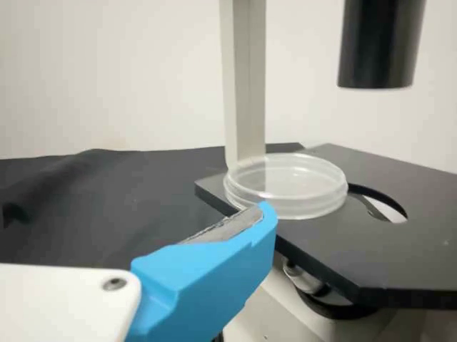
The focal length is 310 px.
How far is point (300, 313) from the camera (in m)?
0.244
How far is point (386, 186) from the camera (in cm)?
24.6
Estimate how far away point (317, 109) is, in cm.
101.0
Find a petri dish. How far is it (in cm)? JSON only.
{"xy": [305, 187], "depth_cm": 23.8}
